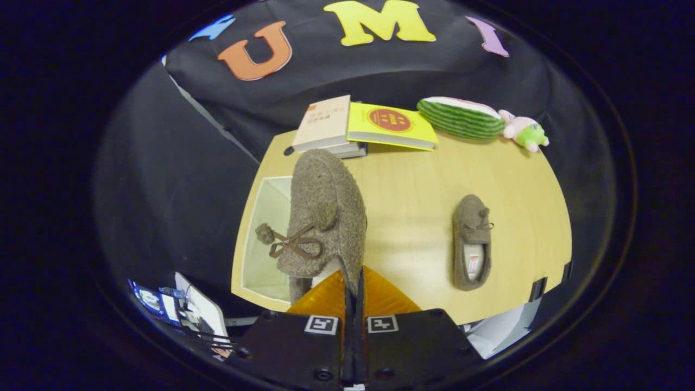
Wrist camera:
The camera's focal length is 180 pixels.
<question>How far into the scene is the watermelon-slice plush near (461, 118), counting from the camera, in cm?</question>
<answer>38.5 centimeters</answer>
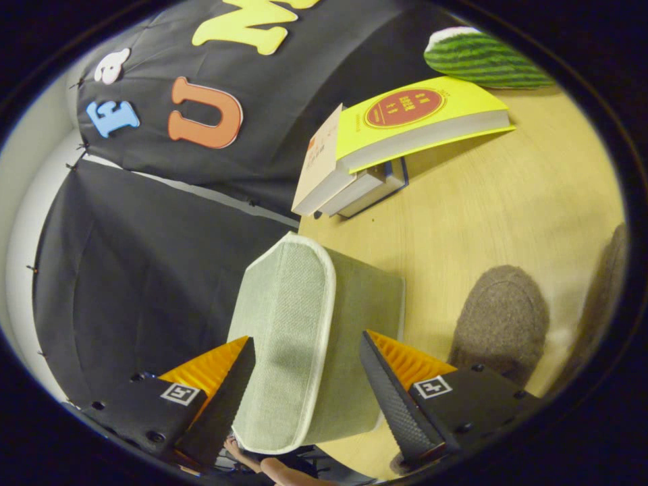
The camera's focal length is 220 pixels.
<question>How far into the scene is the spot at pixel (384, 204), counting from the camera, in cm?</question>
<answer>37.1 centimeters</answer>
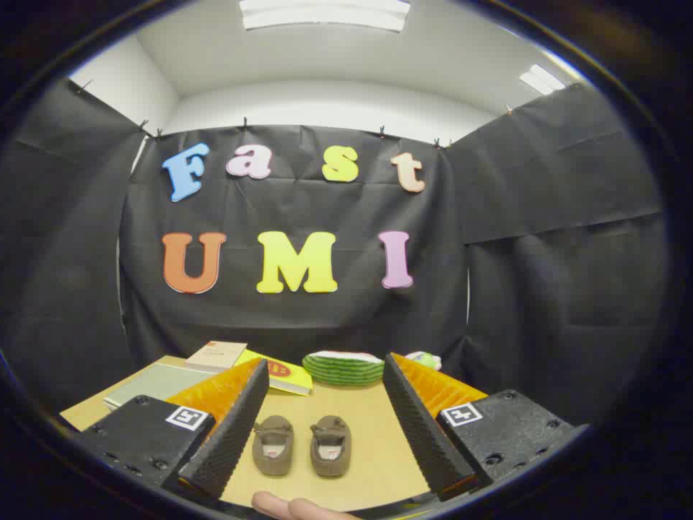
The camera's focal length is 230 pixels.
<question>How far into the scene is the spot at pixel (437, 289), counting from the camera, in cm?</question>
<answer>111.7 centimeters</answer>
